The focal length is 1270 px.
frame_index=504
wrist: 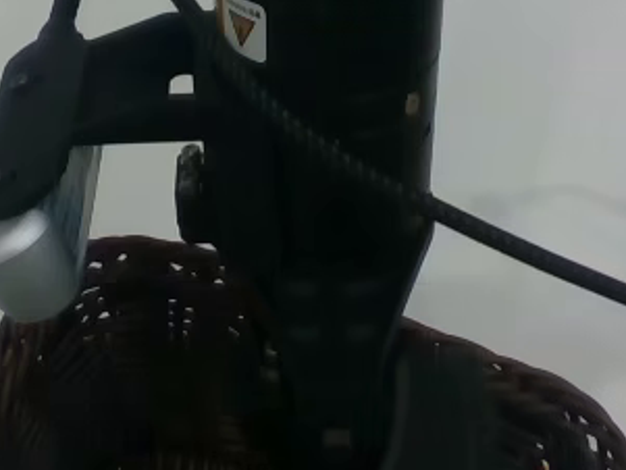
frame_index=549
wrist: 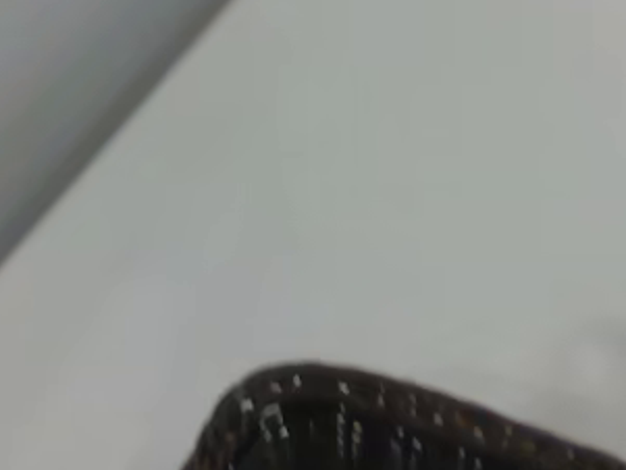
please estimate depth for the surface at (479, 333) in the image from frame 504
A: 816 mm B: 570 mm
B

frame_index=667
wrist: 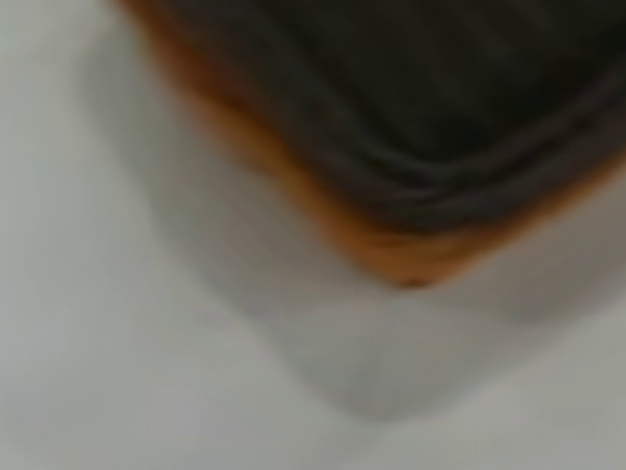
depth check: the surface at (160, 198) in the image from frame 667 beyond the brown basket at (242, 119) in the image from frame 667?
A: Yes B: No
A

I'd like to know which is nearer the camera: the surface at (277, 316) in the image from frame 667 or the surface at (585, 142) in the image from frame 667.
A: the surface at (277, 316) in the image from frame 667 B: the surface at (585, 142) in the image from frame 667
B

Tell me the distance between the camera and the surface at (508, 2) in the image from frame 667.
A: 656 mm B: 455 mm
B

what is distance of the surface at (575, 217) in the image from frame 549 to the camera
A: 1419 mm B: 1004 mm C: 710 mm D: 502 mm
C

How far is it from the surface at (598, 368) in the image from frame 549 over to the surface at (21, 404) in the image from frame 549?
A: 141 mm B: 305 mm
B

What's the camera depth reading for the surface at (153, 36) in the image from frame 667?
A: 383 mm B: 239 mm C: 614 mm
A

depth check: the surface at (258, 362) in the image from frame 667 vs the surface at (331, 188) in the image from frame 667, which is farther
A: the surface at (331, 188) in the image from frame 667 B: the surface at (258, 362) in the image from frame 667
B

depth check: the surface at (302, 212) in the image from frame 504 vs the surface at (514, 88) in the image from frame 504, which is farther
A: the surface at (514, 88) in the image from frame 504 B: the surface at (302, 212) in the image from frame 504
A

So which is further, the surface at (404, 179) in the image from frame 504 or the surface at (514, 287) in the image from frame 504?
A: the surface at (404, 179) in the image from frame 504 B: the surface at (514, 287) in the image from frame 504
B

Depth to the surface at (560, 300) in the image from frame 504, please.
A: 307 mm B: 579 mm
B

